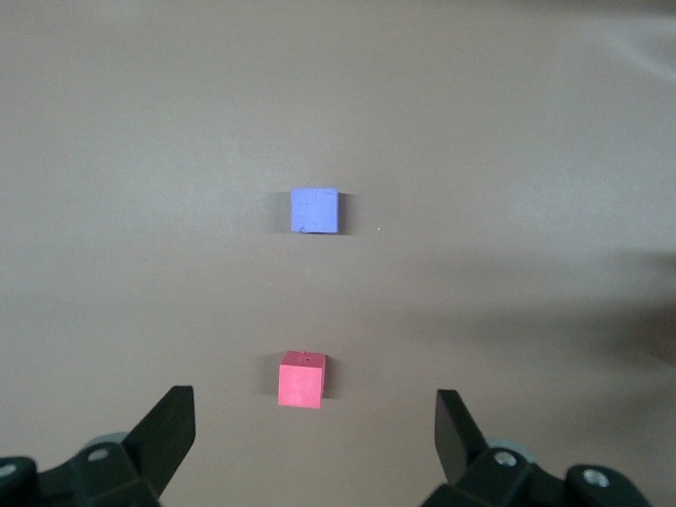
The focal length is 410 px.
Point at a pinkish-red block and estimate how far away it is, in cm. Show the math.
Pixel: (302, 379)
Edge pixels: (299, 406), (304, 352)
Size in the image = √((304 − 299)² + (406 − 352)²) = 54 px
Physical size ≈ 7.8 cm
Depth = focal length × physical size ÷ size in the image = 410 × 7.8 ÷ 54 = 59.2 cm
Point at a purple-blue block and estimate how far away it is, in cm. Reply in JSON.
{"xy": [315, 210], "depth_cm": 54.5}
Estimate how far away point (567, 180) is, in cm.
58.7
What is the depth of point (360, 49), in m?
0.580
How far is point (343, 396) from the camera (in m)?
0.626
